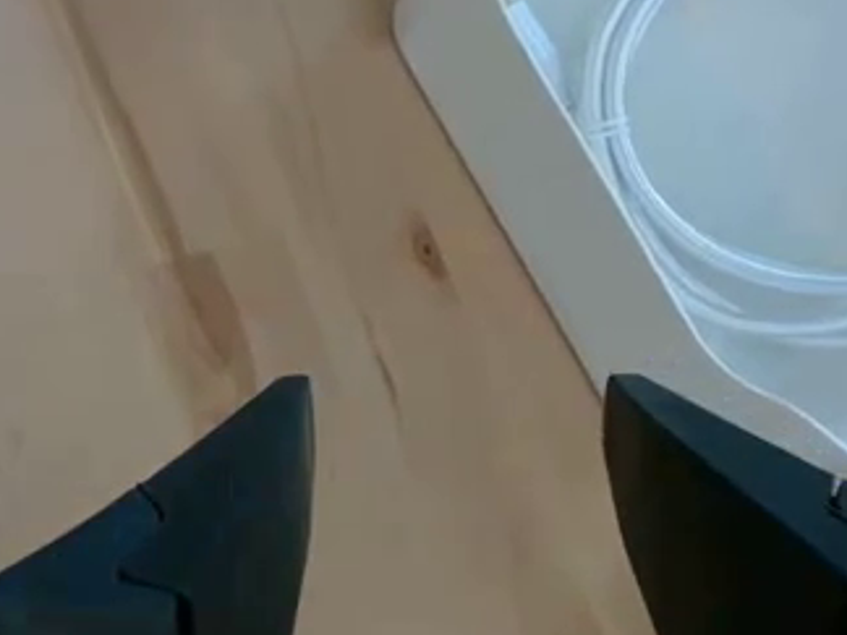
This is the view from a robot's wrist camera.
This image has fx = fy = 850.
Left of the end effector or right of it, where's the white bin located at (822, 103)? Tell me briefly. Should be right.
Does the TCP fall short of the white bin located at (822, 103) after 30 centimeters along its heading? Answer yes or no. No.
